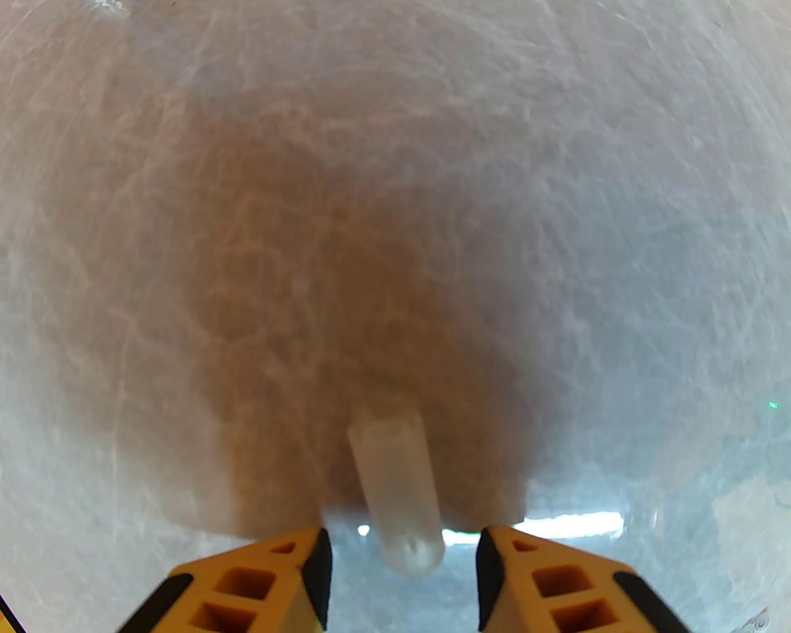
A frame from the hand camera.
In the wrist camera view, aligning the jaws with the loose cap at pixel column 399, row 487 takes a move of 0.3 inches to the right and 0.5 inches up.
